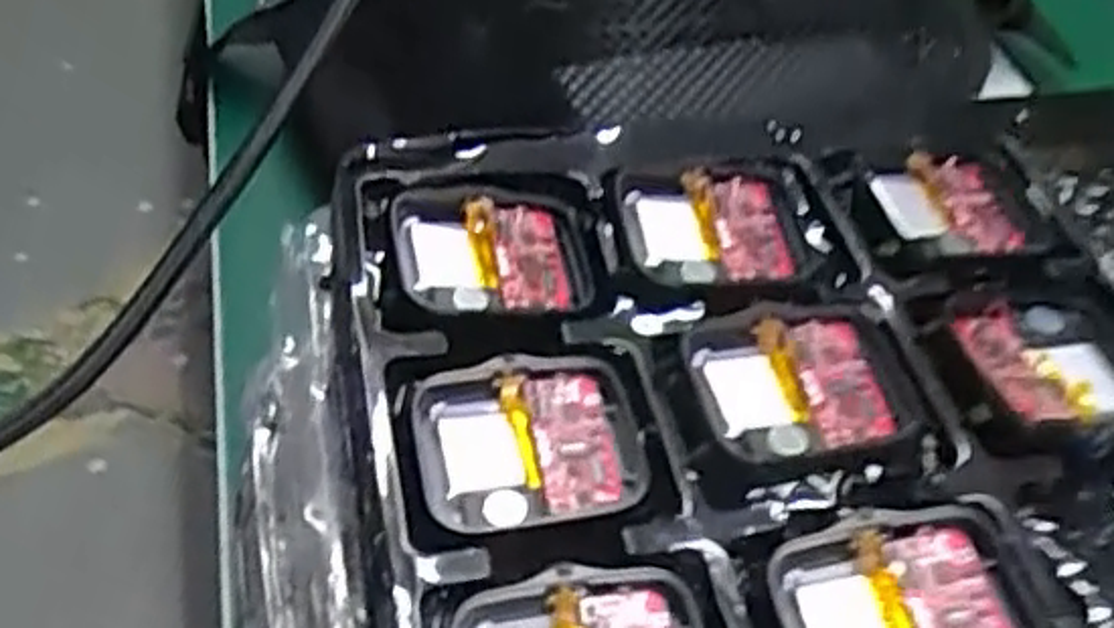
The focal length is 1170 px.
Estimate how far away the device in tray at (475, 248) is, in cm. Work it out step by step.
Endpoints: (395, 256), (586, 256)
Real size ≈ 4.2 cm
Apparent size = 586 - 395 = 191 px
Distance = focal length × real size / apparent size = 1170 × 4.2 / 191 = 25.7 cm
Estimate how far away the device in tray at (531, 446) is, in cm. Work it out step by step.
Endpoints: (414, 441), (644, 441)
Real size ≈ 4.5 cm
Apparent size = 644 - 414 = 230 px
Distance = focal length × real size / apparent size = 1170 × 4.5 / 230 = 22.9 cm
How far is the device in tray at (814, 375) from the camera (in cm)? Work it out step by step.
Endpoints: (693, 385), (908, 385)
Real size ≈ 4.3 cm
Apparent size = 908 - 693 = 215 px
Distance = focal length × real size / apparent size = 1170 × 4.3 / 215 = 23.4 cm
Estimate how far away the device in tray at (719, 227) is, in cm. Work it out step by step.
Endpoints: (625, 229), (785, 225)
Real size ≈ 3.6 cm
Apparent size = √((785 - 625)² + (229 - 225)²) = 160 px
Distance = focal length × real size / apparent size = 1170 × 3.6 / 160 = 26.3 cm
